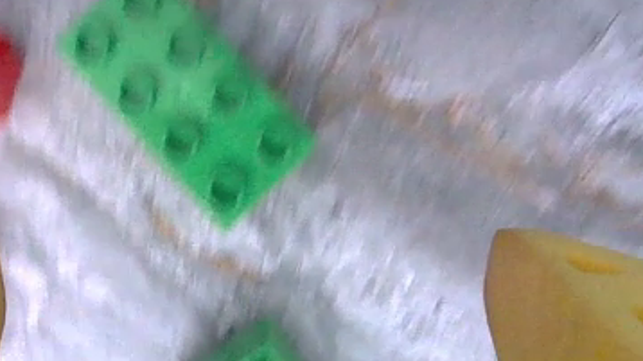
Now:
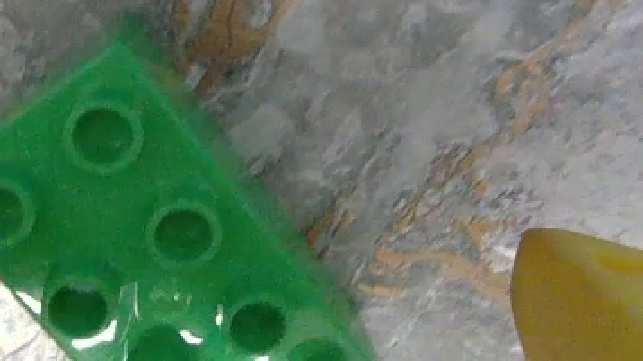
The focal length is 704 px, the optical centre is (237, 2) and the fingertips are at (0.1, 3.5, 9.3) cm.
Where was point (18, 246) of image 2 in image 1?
[103, 67]
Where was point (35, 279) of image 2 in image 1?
[112, 86]
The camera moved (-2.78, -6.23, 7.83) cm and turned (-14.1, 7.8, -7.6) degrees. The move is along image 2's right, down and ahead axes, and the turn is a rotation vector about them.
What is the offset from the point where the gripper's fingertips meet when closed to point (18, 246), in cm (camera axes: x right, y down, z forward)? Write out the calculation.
Match in image 1: (103, 67)
Lens distortion: small
Corrected for the turn = (103, 67) rotated by (14.1, -7.8, 7.6) degrees = (2, -134)
Disparity in y = -134 − 246 = -380 px
Pixels from centre = -134 − 2 = -136 px
Depth = (focal length × move down − pixels from centre × move ahead) ÷ disparity = (704 × (-6.23) − (-136) × 7.83) ÷ (-380) = (-4385.92 − (-1064.88)) ÷ (-380) = -3321.04 ÷ (-380) = 8.7 cm
Right of the camera = (x − centre x) × depth ÷ focal length = (18 − 237) × 8.7 ÷ 704 = -2.7 cm
Down from the camera = (y − centre y) × depth ÷ focal length = (246 − 2) × 8.7 ÷ 704 = 3.0 cm
From the fingertips = (right, down, depth) − fingertips = (-2.7, 3.0, 8.7) − (0.1, 3.5, 9.3) = (-2.8, -0.5, -0.6) cm
Between the fingers? maybe
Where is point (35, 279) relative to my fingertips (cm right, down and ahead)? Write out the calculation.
Match in image 1: (112, 86)
Lens distortion: small
Corrected for the turn = (112, 86) rotated by (14.1, -7.8, 7.6) degrees = (10, -113)
Disparity in y = -113 − 279 = -392 px
Pixels from centre = -113 − 2 = -115 px
Depth = (focal length × move down − pixels from centre × move ahead) ÷ disparity = (704 × (-6.23) − (-115) × 7.83) ÷ (-392) = (-4385.92 − (-900.45)) ÷ (-392) = -3485.47 ÷ (-392) = 8.9 cm
Right of the camera = (x − centre x) × depth ÷ focal length = (35 − 237) × 8.9 ÷ 704 = -2.6 cm
Down from the camera = (y − centre y) × depth ÷ focal length = (279 − 2) × 8.9 ÷ 704 = 3.5 cm
From the fingertips = (right, down, depth) − fingertips = (-2.6, 3.5, 8.9) − (0.1, 3.5, 9.3) = (-2.7, 0.0, -0.4) cm
Between the fingers? maybe
